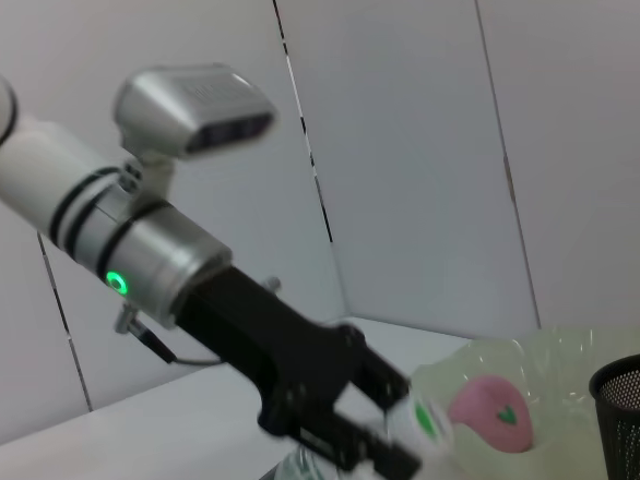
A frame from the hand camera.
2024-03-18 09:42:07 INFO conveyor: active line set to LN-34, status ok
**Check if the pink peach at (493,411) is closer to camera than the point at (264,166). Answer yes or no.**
yes

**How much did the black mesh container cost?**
The photo doesn't show its price, so I can't tell.

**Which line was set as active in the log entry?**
LN-34

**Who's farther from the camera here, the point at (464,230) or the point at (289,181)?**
the point at (289,181)

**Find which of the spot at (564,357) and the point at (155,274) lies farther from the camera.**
the spot at (564,357)

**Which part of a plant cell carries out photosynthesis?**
The chloroplast

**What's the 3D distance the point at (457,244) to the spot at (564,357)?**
approx. 9.0 in

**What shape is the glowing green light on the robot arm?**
It is shaped like a ring.

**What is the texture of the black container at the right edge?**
A fine mesh with small holes

